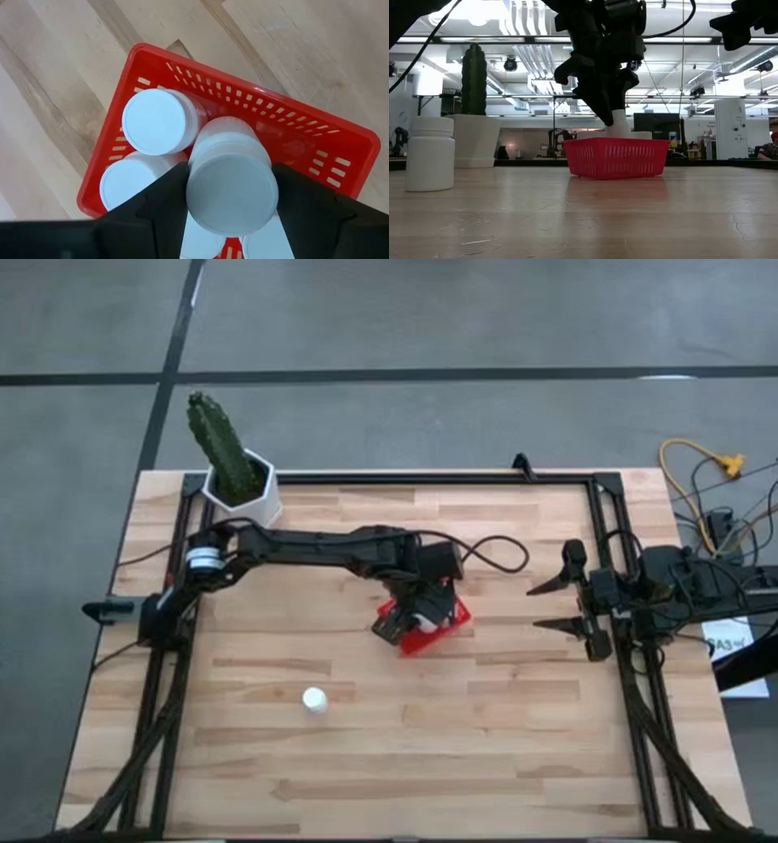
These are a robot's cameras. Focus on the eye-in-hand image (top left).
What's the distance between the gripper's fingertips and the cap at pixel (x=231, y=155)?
27 mm
